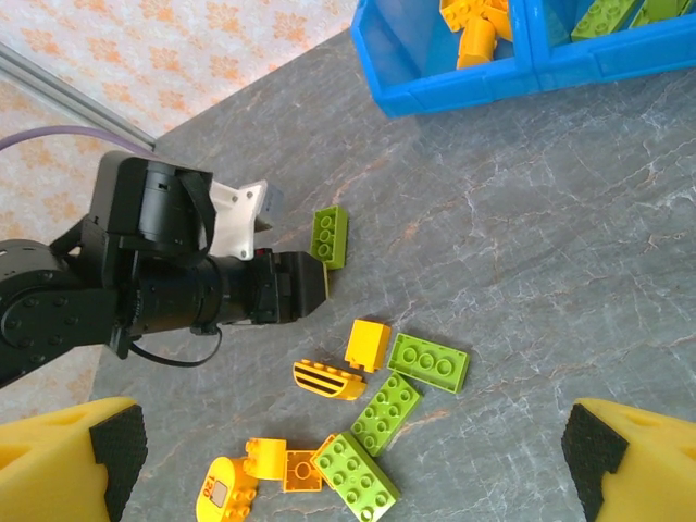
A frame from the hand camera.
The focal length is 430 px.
With image rows numbered from the top starting at zero, is the row number of the lime green lego at (351, 472) larger than that of the green brick at (426, 361)?
Answer: Yes
Picture a shutter sliding down over the image from the top. Which gets covered first: the green brick at (426, 361) or the lime green lego at (351, 472)?
Answer: The green brick
